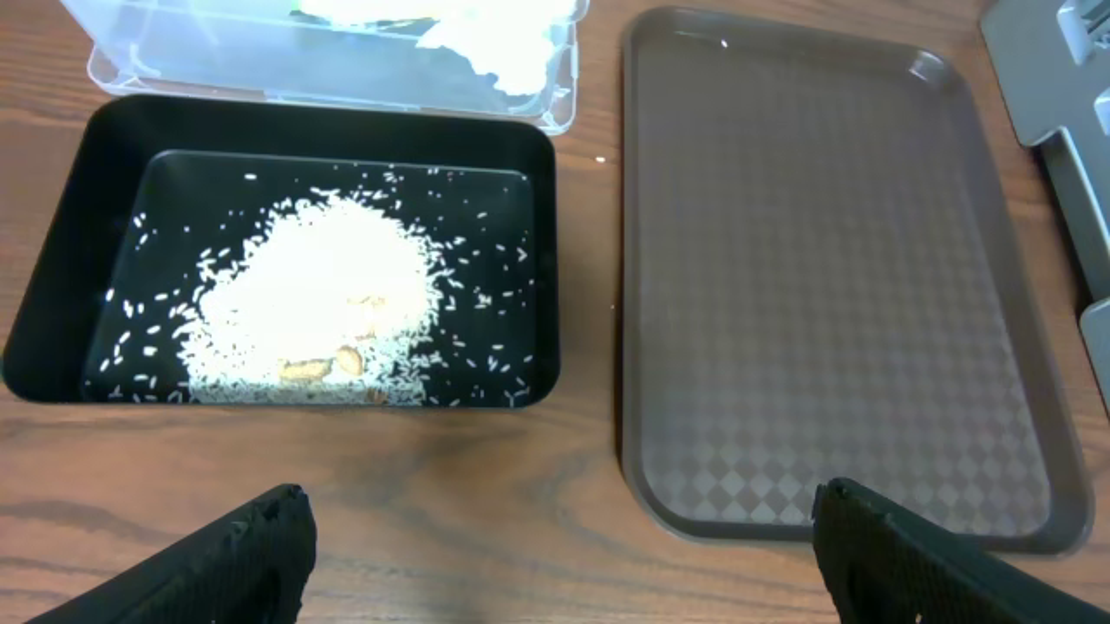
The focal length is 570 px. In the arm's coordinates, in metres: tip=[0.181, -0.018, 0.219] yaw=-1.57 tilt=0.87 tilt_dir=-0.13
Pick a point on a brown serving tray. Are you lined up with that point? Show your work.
Brown serving tray: at (838, 356)
Going straight down, the gripper lands at: (491, 539)
Gap right in the picture ≈ 0.224 m
Gap up in the picture ≈ 0.116 m
Picture right, in the arm's axes = (cos(yaw), sin(yaw)) = (cos(-1.57), sin(-1.57)) = (0.001, -1.000)
Picture up, in the arm's axes = (-sin(yaw), cos(yaw)) = (1.000, 0.001)
Move = gap right × picture right + gap up × picture up = 0.224 × (0.001, -1.000) + 0.116 × (1.000, 0.001) = (0.116, -0.224) m
Target = tip + move = (0.181, -0.018) + (0.116, -0.224) = (0.297, -0.242) m
Distance to move = √(0.116² + (-0.224)²) = 0.252 m
Lined up (within 0.02 m)? 0.252 ≥ 0.02, so no
